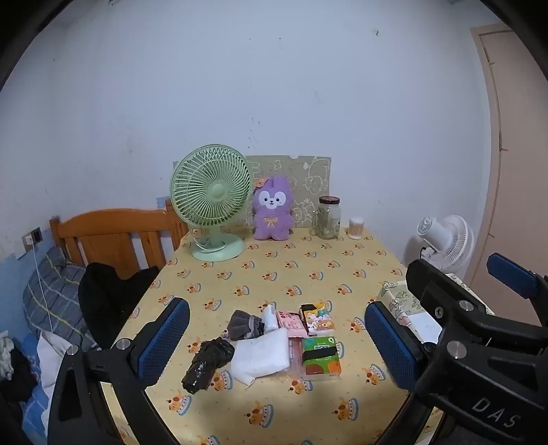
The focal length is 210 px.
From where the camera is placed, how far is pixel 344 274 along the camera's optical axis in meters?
0.528

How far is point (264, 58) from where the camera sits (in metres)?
0.558

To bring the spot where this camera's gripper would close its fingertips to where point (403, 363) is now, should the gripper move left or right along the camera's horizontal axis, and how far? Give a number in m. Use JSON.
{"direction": "right", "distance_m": 0.051}

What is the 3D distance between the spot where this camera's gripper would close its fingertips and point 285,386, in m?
0.218

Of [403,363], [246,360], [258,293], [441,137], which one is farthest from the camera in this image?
[441,137]

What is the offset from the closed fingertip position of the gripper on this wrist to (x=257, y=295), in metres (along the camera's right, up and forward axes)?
(-0.042, -0.090, 0.329)

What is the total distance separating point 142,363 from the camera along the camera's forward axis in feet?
0.195

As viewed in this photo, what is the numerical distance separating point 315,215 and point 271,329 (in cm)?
49.0

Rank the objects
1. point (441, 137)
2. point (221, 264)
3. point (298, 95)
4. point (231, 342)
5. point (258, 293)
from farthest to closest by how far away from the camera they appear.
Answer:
point (441, 137), point (298, 95), point (221, 264), point (258, 293), point (231, 342)

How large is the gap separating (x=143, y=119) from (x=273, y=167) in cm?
57.0

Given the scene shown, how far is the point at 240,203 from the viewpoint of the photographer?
1.835ft

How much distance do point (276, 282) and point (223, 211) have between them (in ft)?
0.732

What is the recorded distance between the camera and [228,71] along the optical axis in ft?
1.877

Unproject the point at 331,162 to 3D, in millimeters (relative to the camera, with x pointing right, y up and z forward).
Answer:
(208, 290, 738)

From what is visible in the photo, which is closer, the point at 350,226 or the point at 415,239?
the point at 350,226

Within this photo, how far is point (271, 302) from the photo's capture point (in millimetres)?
436

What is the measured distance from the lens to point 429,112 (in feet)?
2.089

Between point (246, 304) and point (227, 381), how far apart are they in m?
0.186

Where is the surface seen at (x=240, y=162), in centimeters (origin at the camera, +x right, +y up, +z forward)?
(-8.9, 19.6, 50.8)

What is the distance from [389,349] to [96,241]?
3.797 ft

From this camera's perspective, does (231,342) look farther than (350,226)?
No

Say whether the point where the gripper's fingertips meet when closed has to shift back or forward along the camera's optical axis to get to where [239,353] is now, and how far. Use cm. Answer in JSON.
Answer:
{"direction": "forward", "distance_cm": 15.2}

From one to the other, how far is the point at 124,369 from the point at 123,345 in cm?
1.5

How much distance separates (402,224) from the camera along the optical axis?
85.3cm

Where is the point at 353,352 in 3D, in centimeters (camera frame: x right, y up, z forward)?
(13.1, -19.2, 30.3)

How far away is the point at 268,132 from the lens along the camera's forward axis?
0.683 metres

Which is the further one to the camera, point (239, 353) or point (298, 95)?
point (298, 95)
